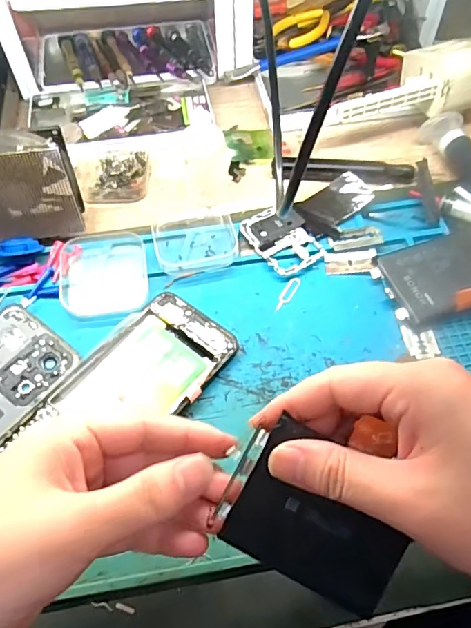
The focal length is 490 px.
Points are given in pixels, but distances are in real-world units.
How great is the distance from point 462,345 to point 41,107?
0.45 meters

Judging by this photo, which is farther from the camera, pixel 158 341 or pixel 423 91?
pixel 423 91

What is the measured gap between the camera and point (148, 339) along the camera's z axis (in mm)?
341

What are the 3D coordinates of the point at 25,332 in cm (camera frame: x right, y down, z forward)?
(-14.6, 1.3, 34.2)

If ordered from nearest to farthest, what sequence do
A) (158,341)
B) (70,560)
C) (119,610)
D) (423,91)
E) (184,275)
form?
(70,560) < (119,610) < (158,341) < (184,275) < (423,91)

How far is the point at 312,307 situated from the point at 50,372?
7.46 inches

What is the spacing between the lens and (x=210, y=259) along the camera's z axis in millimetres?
381

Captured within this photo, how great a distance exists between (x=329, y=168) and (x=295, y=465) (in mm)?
304

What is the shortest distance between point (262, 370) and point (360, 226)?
151mm

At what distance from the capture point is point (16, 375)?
327mm

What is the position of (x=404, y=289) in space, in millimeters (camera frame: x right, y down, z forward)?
(124, -18, 359)

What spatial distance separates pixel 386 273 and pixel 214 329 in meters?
0.14

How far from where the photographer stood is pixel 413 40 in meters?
0.52

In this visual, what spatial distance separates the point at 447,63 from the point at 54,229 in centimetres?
36.8

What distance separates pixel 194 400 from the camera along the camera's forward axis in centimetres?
31.5

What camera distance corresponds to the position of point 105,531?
187 millimetres

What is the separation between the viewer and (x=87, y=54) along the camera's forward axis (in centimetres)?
51.9

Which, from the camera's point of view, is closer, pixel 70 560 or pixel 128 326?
pixel 70 560

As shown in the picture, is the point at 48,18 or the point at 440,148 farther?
the point at 48,18

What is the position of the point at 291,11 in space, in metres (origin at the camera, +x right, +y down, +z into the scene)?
(0.061, -0.333, 0.539)

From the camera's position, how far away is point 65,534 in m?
0.18

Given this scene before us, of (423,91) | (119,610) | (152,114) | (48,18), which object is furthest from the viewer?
(48,18)

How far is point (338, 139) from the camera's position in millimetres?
475
